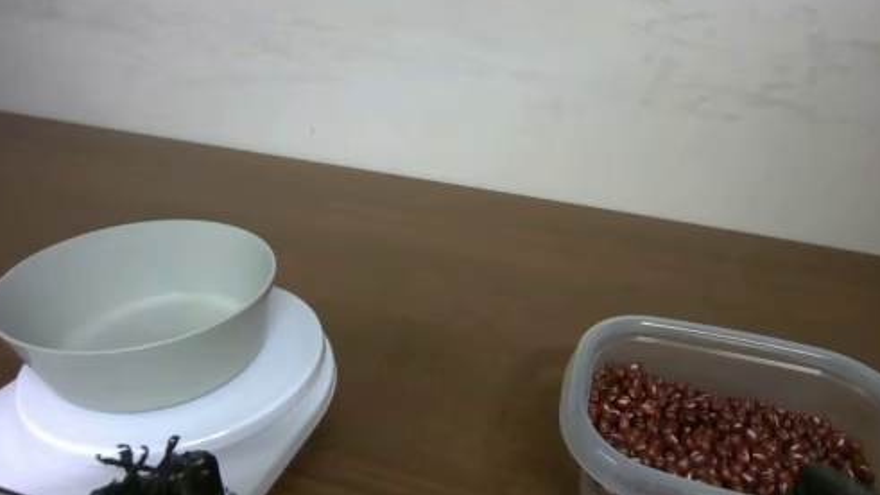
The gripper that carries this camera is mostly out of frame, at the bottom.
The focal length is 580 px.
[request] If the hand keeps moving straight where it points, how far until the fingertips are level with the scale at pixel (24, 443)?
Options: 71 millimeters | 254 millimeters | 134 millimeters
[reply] 134 millimeters
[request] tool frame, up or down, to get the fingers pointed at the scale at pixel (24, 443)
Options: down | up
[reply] down
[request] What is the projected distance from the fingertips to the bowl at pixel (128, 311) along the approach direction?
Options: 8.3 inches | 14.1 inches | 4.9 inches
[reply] 8.3 inches
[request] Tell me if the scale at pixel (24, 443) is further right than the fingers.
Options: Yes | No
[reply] No
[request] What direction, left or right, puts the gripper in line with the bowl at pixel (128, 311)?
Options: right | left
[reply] left
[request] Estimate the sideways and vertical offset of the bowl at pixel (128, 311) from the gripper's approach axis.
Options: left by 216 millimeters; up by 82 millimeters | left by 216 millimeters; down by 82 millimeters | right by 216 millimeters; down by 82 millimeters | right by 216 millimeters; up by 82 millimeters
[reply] left by 216 millimeters; down by 82 millimeters
